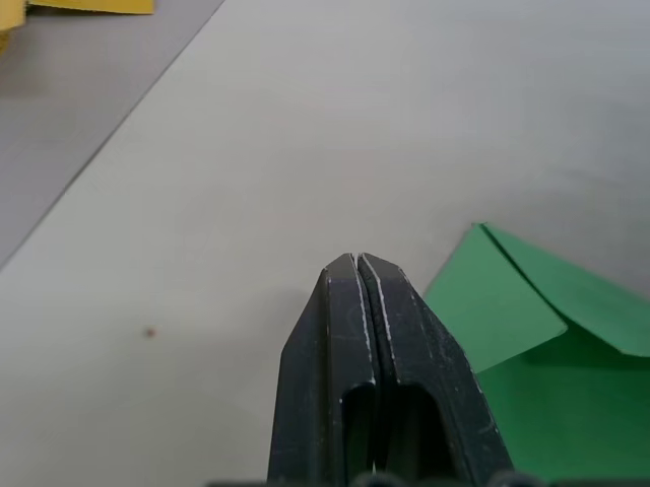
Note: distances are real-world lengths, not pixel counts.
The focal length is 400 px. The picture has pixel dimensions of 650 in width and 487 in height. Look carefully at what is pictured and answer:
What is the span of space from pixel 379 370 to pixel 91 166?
0.16 metres

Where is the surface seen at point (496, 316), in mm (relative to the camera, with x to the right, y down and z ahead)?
(52, 22, 121)

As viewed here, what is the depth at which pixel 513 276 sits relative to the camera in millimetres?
130

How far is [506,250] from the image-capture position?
0.14 metres

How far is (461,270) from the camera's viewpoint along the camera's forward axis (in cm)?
13.6

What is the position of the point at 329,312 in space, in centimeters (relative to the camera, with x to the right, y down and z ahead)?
(0.1, 1.2, 6.7)

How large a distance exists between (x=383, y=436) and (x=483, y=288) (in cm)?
8.0

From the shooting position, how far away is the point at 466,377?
61 mm

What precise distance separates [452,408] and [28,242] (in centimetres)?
16.0

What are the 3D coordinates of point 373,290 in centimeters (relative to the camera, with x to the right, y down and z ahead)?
(0.9, 0.9, 7.2)

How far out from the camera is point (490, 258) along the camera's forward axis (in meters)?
0.14

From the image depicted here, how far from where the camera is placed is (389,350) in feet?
0.20

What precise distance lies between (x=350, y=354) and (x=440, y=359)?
0.01 meters

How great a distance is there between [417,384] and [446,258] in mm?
92

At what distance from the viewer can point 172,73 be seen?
0.21 meters

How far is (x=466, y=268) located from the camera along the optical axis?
136mm

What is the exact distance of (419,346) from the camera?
62 mm
